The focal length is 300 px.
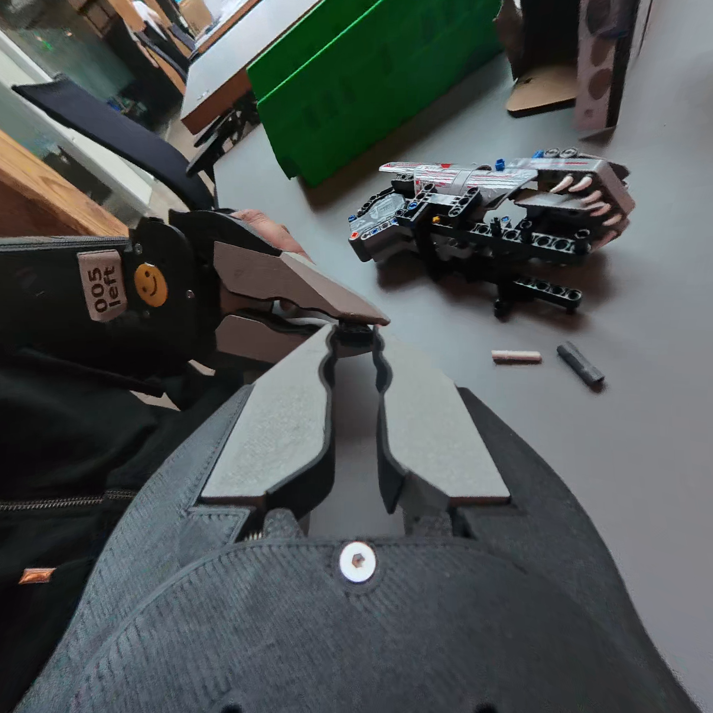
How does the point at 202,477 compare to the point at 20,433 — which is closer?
the point at 202,477

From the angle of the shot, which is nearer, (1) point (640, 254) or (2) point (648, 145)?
(1) point (640, 254)

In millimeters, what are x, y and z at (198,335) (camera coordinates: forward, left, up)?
(182, 96, 13)

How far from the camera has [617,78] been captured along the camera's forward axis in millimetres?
192

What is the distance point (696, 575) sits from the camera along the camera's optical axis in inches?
4.15

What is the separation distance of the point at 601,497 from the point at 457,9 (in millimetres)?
428

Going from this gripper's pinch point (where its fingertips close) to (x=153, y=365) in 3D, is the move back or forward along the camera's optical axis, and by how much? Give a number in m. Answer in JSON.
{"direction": "forward", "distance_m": 0.191}

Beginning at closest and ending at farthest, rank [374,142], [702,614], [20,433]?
[702,614], [20,433], [374,142]

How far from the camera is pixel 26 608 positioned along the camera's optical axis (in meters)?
0.180

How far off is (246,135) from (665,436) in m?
0.829

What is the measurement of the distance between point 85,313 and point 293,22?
0.743 metres

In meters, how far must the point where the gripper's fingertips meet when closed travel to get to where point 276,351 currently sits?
0.049

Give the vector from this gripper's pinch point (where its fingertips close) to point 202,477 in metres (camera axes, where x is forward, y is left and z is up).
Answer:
(-0.085, 0.034, -0.041)

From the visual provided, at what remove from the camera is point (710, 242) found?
151 millimetres

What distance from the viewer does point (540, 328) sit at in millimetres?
171

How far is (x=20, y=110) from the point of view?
3.028m

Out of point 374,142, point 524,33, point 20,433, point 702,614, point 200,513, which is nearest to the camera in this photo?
point 200,513

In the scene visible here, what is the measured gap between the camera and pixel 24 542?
0.198 m

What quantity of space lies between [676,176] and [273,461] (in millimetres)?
266

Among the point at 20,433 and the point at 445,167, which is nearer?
the point at 445,167

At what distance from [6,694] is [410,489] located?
0.902ft

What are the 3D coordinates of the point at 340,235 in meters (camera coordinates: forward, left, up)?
(0.310, 0.016, 0.125)

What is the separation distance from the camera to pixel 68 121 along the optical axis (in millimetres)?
858

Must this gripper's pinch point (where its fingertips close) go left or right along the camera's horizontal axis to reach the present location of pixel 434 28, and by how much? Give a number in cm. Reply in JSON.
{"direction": "right", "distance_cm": 7.8}

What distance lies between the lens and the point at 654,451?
12.5 centimetres

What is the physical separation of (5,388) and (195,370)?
0.147 meters

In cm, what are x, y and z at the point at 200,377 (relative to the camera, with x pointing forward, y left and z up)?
(34.5, 18.0, -2.4)
